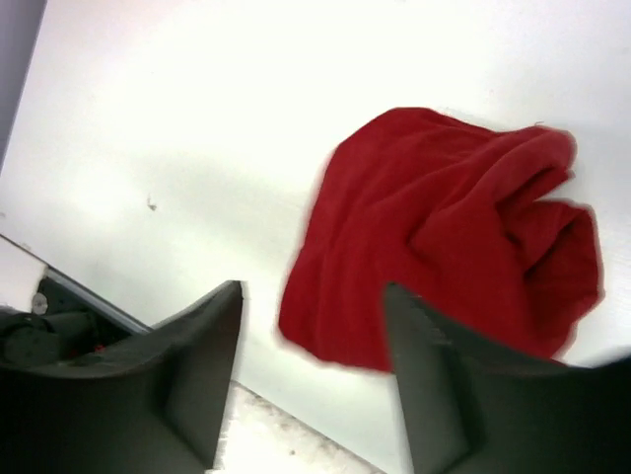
[request] camera to the spot at pixel x=95, y=171 distance pls
Options: 20 inches | 8 inches | 12 inches | 5 inches
[reply] 20 inches
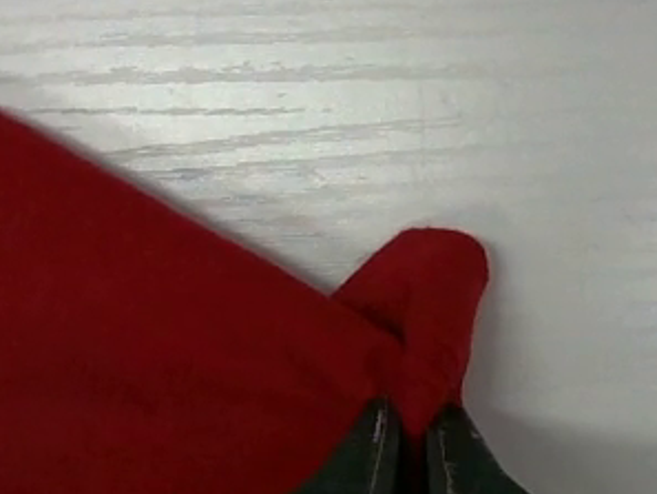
[request] camera to the spot at pixel x=40, y=49 distance pls
Options: 10 inches | 5 inches | 7 inches | 3 inches
[reply] 7 inches
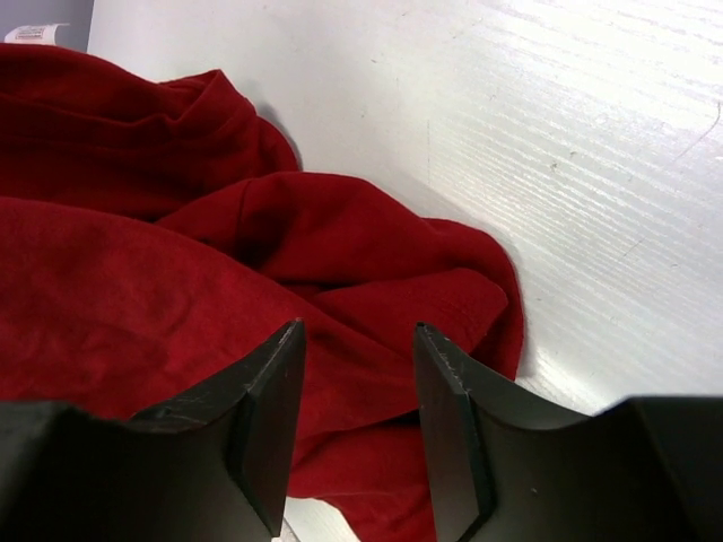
[request] camera to the spot at pixel x=338, y=138 distance pls
Options: 9 inches | 18 inches | 35 inches
[reply] 9 inches
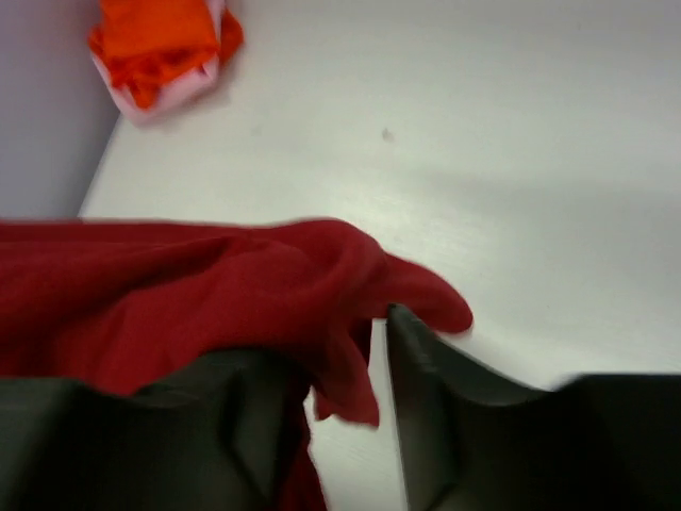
[request] camera to the spot at pixel x=427, y=37 distance pls
Options: 75 inches | 40 inches | 21 inches | 11 inches
[reply] 21 inches
